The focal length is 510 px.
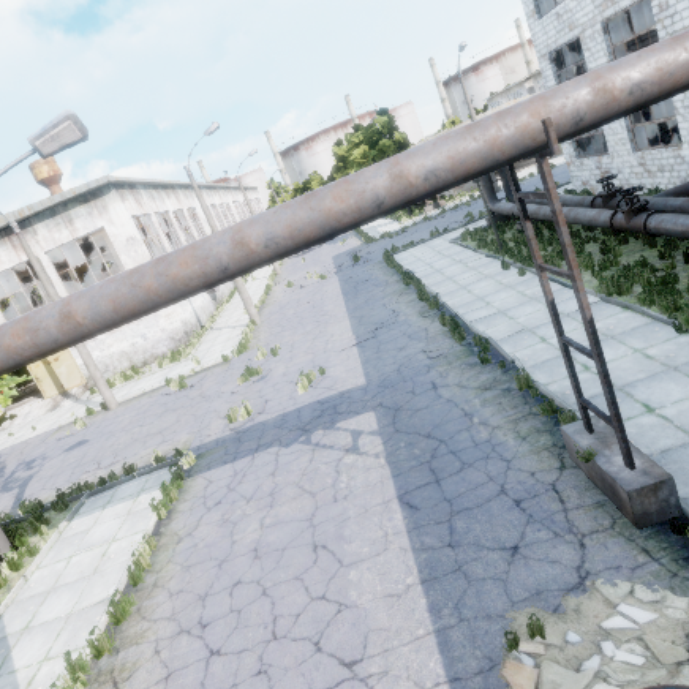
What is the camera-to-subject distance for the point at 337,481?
10.3 metres

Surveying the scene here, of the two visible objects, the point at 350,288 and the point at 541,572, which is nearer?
the point at 541,572

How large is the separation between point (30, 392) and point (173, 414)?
70.4 feet

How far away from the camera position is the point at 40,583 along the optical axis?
1079 centimetres

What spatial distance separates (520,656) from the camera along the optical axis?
577cm

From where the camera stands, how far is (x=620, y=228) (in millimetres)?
15589

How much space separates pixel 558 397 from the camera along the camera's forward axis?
32.5 ft

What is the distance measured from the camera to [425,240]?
30656mm

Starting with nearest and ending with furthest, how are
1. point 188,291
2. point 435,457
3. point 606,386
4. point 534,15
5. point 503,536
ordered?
point 188,291, point 606,386, point 503,536, point 435,457, point 534,15

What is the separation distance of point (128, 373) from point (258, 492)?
1926cm

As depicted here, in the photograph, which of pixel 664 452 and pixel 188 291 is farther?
pixel 664 452

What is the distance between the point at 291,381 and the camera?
54.9ft

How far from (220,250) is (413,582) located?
17.1 feet

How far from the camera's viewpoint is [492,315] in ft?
50.8

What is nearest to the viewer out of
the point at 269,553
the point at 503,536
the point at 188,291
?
the point at 188,291

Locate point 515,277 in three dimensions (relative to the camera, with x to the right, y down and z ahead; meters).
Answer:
(5.86, -2.38, 17.96)

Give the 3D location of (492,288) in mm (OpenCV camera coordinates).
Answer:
(5019, -1981, 17812)

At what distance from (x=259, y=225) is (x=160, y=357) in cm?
2303

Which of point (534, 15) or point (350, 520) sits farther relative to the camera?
point (534, 15)

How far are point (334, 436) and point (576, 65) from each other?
20.5 metres

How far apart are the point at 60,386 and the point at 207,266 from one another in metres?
27.7

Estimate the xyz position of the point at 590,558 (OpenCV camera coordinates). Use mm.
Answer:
(3005, 2626, 6660)

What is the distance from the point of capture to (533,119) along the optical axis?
5324mm
